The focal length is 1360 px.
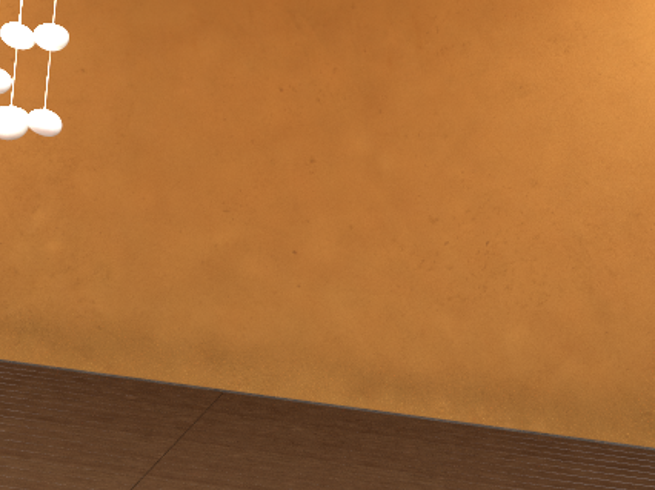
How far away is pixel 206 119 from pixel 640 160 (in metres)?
2.41

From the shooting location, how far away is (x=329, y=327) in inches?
305

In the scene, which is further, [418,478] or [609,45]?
[609,45]

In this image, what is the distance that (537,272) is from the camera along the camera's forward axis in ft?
24.9

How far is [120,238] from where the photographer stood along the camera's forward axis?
782 cm

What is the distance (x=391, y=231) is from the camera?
7.66 metres

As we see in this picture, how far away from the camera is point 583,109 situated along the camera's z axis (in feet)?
24.6

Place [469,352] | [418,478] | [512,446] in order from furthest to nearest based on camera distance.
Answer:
[469,352], [512,446], [418,478]

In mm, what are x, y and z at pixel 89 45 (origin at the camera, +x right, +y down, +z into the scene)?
(-1370, -1150, 7745)

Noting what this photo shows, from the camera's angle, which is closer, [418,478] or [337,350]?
[418,478]

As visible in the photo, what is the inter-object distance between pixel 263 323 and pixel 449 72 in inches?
69.1

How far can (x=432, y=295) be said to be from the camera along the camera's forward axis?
25.1 ft

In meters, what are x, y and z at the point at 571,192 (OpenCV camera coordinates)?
(1.33, -0.29, 7.53)

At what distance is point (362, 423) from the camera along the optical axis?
7.33m

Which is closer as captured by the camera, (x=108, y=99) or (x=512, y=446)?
(x=512, y=446)

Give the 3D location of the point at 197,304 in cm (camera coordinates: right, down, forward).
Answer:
(-74, 34, 781)

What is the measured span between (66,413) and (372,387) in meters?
1.82

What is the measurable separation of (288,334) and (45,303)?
1430 mm

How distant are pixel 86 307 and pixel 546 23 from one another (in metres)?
3.06

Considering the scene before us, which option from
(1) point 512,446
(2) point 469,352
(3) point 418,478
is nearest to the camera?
(3) point 418,478

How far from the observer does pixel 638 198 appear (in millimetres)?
7500

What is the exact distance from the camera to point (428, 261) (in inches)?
301

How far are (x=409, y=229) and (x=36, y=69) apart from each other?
2.34m
